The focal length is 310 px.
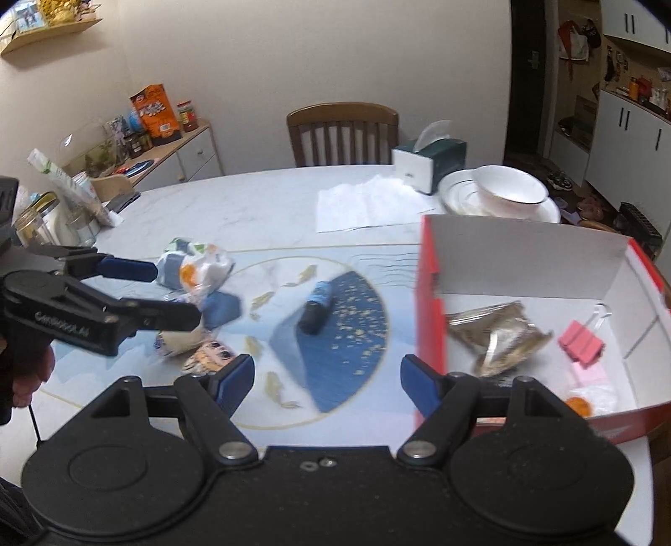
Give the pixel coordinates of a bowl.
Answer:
[503,195]

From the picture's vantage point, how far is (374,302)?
36.3cm

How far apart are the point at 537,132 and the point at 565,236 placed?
3.045 metres

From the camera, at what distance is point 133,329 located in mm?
150

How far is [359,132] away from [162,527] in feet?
4.295

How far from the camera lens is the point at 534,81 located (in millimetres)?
1939

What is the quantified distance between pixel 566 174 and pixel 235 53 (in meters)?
2.714

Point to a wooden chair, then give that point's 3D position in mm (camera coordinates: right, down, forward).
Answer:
(342, 132), at (53, -632, 1171)

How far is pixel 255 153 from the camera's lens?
1.274m

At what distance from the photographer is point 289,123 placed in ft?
3.710

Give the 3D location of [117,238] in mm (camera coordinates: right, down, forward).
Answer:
(-467, -106, 567)

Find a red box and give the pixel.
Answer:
(432, 311)

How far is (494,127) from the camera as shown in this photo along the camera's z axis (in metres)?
1.068

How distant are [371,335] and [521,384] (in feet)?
0.829

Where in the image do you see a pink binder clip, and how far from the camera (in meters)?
(581, 342), 0.251 meters

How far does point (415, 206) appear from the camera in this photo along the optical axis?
503mm

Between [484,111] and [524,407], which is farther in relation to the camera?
[484,111]

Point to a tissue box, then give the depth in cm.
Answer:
(428,161), 48.6 cm

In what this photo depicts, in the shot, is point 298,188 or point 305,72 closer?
point 298,188

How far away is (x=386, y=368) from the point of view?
0.298 meters

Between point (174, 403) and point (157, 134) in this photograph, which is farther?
point (157, 134)

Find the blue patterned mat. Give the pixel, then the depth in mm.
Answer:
[348,336], 331 mm

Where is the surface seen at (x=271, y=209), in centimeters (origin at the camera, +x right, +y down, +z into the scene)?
(-10.5, -14.1, 55.0)
